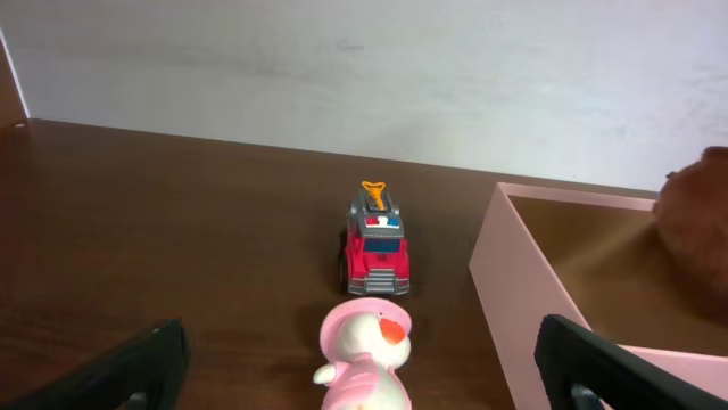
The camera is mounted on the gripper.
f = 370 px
farther from the fingertips — the brown plush animal or the pale toy? Answer: the brown plush animal
As the camera sees it, how much left or right, up or down, and forward or back does the toy truck @ <375, 257> need to travel to get to the brown plush animal @ <691, 206>? Use centimeters. Roughly is fine. Answer: right by 24 cm, up by 4 cm, back by 4 cm
